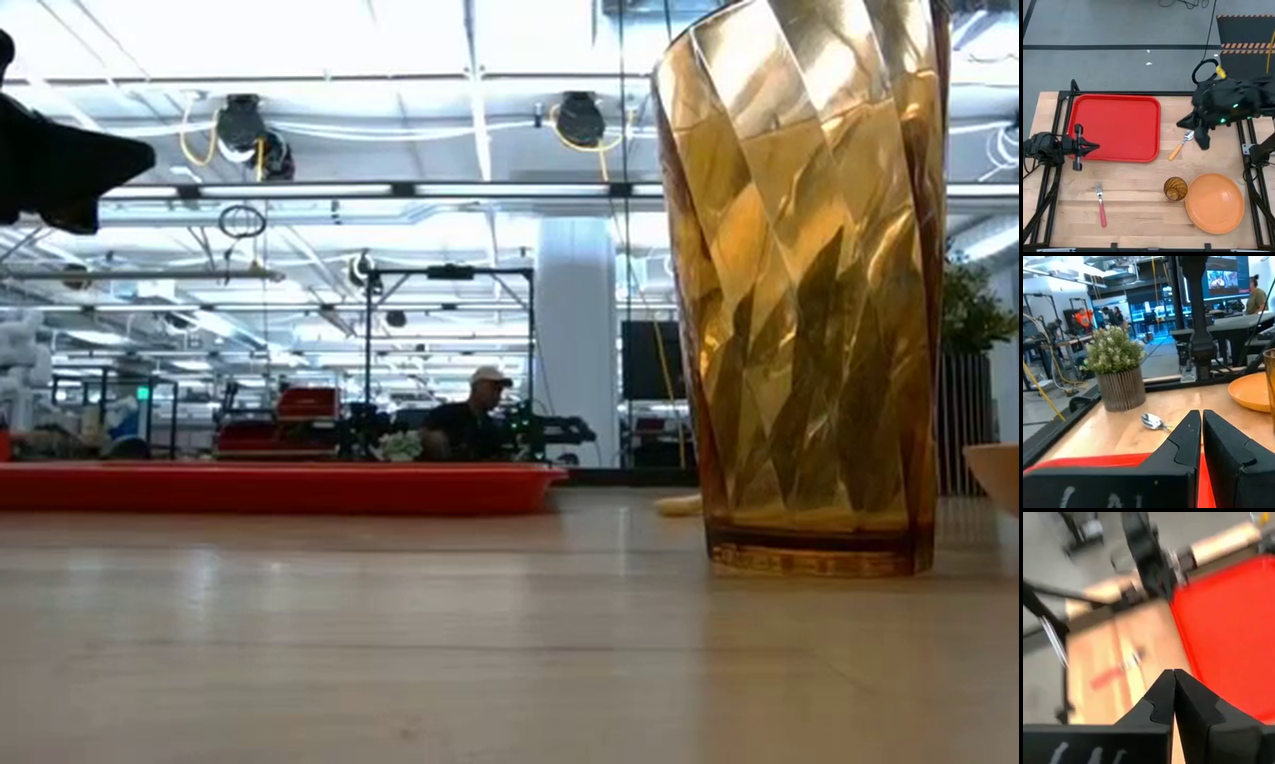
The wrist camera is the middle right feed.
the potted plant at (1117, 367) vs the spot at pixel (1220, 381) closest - The potted plant at (1117, 367).
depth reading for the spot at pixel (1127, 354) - 25.2 in.
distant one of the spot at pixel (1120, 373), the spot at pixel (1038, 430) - The spot at pixel (1038, 430).
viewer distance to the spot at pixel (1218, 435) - 3.1 in.
